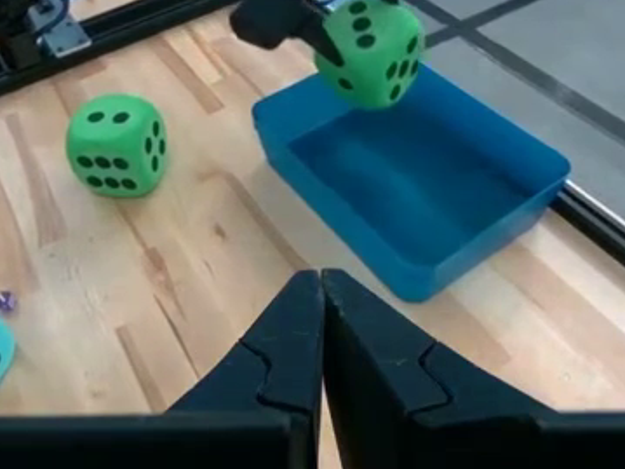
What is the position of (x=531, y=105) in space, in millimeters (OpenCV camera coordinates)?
(730, -432, 1917)

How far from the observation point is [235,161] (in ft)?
2.011

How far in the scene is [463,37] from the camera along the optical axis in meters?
2.173

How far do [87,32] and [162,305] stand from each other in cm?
47.1

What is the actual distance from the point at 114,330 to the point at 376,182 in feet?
0.953

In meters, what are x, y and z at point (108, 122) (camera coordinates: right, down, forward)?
(-0.201, -0.110, 0.542)

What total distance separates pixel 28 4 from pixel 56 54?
8.3 centimetres

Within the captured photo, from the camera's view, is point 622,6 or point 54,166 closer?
point 54,166

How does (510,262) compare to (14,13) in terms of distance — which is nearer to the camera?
(510,262)

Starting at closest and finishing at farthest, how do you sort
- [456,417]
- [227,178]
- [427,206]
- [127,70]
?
[456,417]
[427,206]
[227,178]
[127,70]

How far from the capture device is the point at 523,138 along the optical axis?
0.529 m

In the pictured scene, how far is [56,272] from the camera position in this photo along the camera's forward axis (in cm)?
53.1

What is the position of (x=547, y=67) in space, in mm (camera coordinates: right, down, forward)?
(833, -596, 2036)

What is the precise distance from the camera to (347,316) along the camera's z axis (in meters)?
0.085

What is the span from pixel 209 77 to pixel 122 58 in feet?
0.449

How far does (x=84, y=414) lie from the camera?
447 millimetres

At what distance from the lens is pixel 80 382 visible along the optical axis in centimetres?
46.4

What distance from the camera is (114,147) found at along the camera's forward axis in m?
0.533

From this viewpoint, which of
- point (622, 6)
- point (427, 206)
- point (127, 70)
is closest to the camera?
point (427, 206)

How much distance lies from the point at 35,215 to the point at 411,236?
15.20 inches

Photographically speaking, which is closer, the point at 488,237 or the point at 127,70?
the point at 488,237

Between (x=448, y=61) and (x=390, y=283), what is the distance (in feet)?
5.834

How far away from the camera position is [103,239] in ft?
1.820
